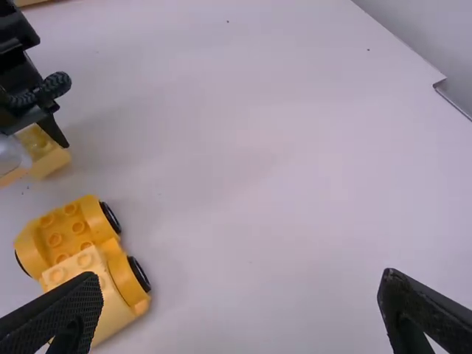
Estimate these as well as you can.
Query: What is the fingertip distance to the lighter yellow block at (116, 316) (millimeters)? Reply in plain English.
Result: Distance from the fingertips to the lighter yellow block at (116, 316): 112 mm.
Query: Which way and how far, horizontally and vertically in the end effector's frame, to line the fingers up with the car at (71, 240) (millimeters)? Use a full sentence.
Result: Move the gripper 113 mm to the left and 48 mm down.
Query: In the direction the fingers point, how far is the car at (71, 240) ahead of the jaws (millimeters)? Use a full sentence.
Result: Ignoring sideways offset, the car at (71, 240) is ahead of the fingertips along the gripper's axis by 86 mm.
